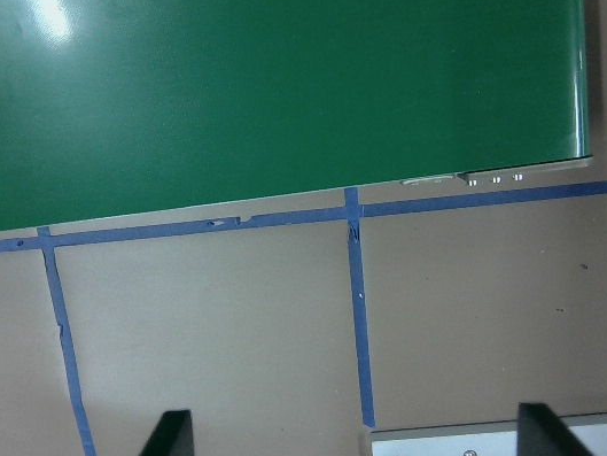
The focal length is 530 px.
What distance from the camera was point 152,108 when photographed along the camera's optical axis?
0.332 m

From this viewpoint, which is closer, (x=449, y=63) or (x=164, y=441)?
(x=164, y=441)

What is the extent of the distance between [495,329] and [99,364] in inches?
12.92

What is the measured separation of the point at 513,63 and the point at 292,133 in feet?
0.455

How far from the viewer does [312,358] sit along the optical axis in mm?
440

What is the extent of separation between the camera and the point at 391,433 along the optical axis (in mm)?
449

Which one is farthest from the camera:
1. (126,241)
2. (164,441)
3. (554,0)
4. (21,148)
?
(126,241)

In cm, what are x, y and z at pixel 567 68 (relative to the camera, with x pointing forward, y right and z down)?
(31.4, 15.7, -9.5)

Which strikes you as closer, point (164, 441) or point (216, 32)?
point (164, 441)

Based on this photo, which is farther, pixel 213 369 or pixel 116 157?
pixel 213 369

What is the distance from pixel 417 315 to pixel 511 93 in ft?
0.620

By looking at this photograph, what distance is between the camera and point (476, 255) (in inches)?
16.30

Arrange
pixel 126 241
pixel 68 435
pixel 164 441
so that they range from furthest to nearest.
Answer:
pixel 68 435 > pixel 126 241 > pixel 164 441

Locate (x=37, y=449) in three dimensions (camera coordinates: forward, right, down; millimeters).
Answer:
(474, -235, 196)

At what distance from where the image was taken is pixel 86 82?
0.332 meters

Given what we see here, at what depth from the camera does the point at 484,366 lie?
1.426 ft

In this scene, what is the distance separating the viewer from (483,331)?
1.403ft

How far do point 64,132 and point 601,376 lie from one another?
443 mm

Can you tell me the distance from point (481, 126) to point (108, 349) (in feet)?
1.115

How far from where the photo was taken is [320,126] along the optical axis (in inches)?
12.95

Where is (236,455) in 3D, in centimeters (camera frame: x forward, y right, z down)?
(46.4, -5.8, 19.7)

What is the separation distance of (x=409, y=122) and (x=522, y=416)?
0.218 m

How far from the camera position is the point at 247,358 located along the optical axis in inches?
17.45
